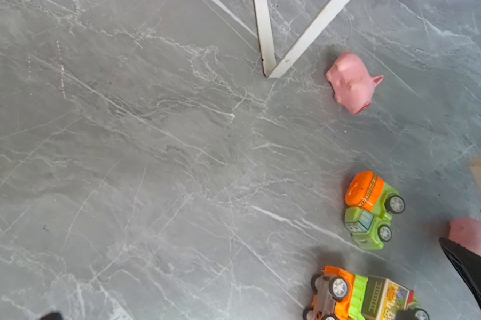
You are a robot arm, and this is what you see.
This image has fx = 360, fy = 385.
<question>To grasp the pink pig near (x=347, y=74), what opening width is needed in mm? Format: JSON</question>
<answer>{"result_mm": 40}</answer>
